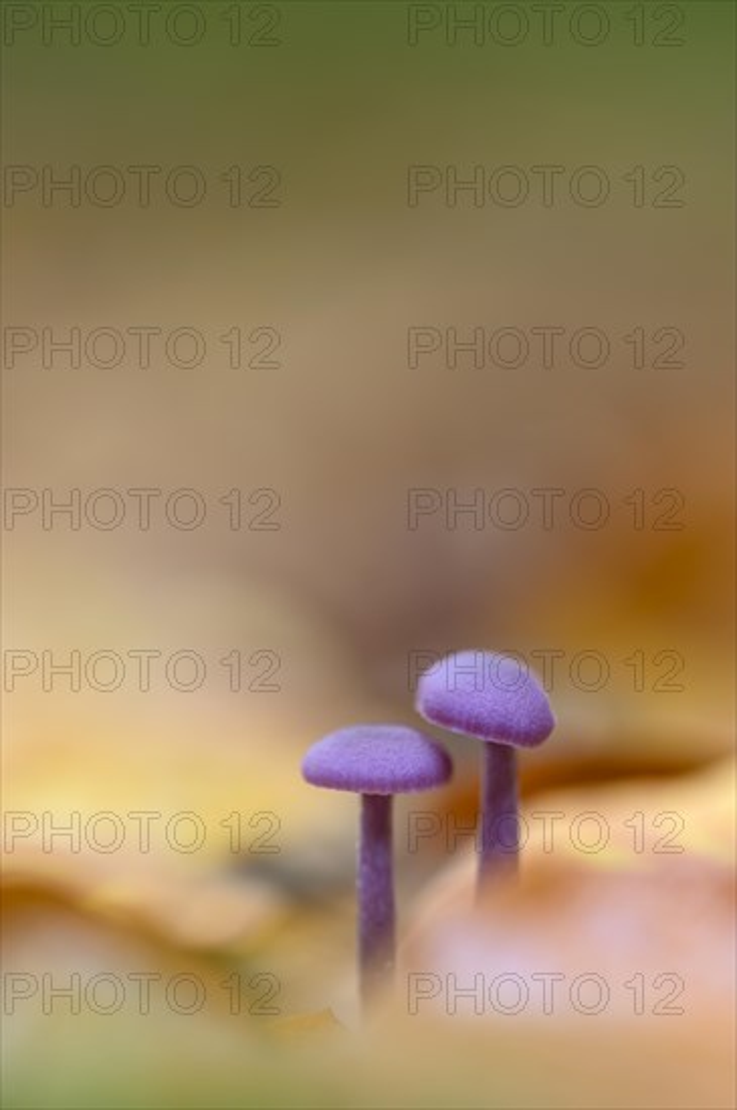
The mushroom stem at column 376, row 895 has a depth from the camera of 0.224 meters.
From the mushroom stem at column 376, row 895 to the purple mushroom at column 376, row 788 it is 0.022 meters.
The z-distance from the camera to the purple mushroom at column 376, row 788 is 0.209 meters.
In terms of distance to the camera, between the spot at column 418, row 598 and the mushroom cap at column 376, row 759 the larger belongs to the spot at column 418, row 598.
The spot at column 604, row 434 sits 0.248 meters from the camera.
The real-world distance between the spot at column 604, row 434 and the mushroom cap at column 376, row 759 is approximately 0.067 meters.
